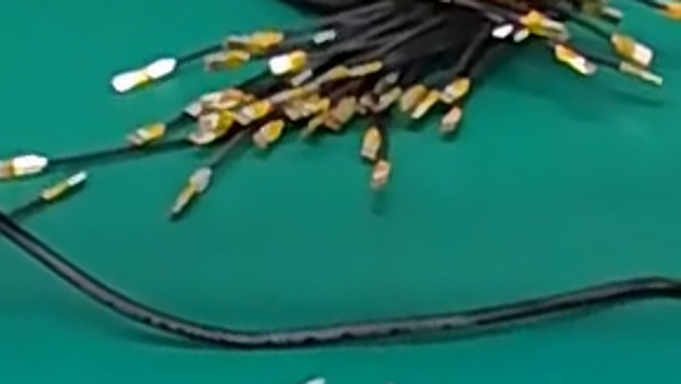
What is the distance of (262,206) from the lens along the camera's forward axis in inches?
26.92

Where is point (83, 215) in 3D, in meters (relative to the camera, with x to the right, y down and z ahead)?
(-0.123, 0.011, 0.674)

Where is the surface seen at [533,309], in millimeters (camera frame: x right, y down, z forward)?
(81, 49, 591)

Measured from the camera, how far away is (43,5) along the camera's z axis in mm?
976

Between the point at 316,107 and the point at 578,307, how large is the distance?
213 millimetres

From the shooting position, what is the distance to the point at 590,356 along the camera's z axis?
0.57m

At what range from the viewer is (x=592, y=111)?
742mm

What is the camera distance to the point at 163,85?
79.7 cm

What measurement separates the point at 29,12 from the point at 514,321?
0.51 metres

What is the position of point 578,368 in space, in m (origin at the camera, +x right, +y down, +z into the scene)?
(0.095, 0.070, 0.561)

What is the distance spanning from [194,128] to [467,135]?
14.2cm

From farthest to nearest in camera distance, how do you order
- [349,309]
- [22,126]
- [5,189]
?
[22,126] > [5,189] > [349,309]

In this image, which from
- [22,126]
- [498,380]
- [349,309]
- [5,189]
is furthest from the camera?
[22,126]

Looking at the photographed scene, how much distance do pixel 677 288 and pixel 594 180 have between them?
0.386ft

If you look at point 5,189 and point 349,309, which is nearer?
point 349,309

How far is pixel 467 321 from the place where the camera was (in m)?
0.58

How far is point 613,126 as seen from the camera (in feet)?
2.42

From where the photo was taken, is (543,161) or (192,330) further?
(543,161)

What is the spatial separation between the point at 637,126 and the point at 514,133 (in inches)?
2.55

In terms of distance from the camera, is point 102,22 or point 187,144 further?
point 102,22

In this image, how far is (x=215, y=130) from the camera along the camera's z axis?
0.73 m

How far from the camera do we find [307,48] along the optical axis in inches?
30.34

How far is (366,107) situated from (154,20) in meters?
0.32
